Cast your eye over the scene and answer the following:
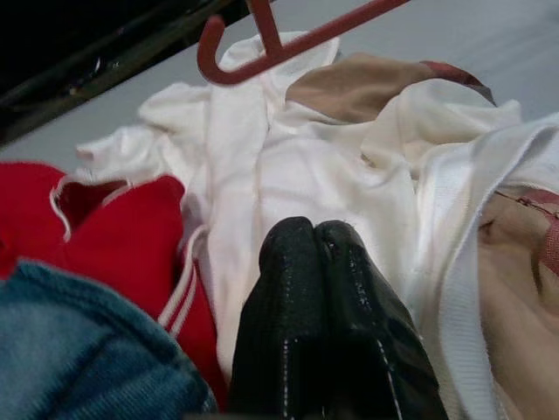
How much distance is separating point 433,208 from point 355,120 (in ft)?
0.36

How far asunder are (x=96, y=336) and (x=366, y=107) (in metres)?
0.20

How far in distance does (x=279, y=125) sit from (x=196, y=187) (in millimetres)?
80

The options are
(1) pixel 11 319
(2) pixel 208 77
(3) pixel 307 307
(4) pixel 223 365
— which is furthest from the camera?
(2) pixel 208 77

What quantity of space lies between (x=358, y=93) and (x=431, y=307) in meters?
0.16

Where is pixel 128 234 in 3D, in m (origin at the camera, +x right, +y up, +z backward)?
(-0.069, -0.010, -0.157)

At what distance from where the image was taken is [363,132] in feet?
0.74

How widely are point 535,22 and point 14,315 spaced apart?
1.250 ft

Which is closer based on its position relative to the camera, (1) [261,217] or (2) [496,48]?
(1) [261,217]

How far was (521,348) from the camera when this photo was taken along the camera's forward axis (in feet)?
0.38

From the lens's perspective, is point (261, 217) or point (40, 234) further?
point (40, 234)

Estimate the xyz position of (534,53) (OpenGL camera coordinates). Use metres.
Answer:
(0.181, 0.114, -0.253)

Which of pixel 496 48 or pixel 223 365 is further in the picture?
pixel 496 48

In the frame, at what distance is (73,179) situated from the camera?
0.686 feet

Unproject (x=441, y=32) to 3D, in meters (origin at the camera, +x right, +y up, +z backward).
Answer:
(0.147, 0.166, -0.325)

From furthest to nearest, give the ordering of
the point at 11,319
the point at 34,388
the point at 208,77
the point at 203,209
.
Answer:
1. the point at 203,209
2. the point at 208,77
3. the point at 11,319
4. the point at 34,388

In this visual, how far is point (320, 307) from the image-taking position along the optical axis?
64mm

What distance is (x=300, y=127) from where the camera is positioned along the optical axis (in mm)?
258

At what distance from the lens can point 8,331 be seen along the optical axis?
11.2cm

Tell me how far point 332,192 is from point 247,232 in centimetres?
4.8

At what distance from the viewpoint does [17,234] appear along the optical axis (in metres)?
0.31

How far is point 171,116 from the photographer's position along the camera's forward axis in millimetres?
357

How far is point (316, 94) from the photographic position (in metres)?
0.25
